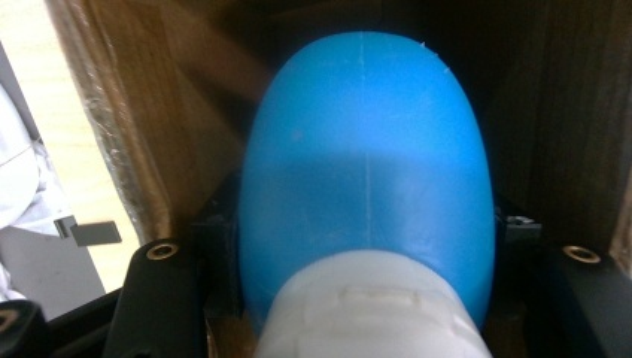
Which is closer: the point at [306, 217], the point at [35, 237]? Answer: The point at [306, 217].
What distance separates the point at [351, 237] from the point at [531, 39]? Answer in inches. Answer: Approximately 2.8 inches.
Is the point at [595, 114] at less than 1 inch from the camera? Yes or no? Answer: No.
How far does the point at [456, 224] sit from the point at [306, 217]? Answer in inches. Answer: Approximately 1.2 inches.
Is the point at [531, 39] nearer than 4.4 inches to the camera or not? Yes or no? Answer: Yes.
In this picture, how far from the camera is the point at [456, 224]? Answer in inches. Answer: Approximately 2.7 inches.
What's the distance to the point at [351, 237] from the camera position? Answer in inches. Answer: Approximately 2.6 inches.
